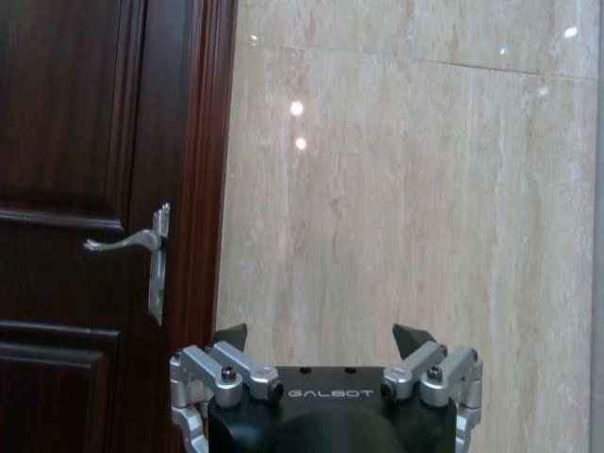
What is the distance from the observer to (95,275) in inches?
19.41

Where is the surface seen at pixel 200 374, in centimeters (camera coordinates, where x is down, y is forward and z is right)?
(4.8, 13.4, -4.7)

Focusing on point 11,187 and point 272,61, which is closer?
point 272,61

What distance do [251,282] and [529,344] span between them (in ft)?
1.22

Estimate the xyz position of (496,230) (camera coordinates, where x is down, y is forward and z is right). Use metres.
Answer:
(0.001, 0.407, 0.255)

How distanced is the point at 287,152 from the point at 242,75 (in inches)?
3.95

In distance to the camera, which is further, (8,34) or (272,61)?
(8,34)

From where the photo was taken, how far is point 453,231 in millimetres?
406

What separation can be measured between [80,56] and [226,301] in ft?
1.36

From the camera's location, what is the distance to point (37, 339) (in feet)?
1.60

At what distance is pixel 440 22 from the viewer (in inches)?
16.56

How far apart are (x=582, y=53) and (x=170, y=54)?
0.62m

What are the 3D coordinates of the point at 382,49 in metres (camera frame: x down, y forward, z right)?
(-0.185, 0.418, 0.104)

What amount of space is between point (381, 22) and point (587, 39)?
283 mm

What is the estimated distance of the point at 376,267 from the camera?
0.40 meters

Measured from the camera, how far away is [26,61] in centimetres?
51.0

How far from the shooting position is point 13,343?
1.599 feet

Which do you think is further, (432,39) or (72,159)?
(72,159)

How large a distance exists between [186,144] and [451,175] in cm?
35.3

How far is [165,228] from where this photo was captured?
19.01 inches

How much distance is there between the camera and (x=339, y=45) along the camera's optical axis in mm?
418
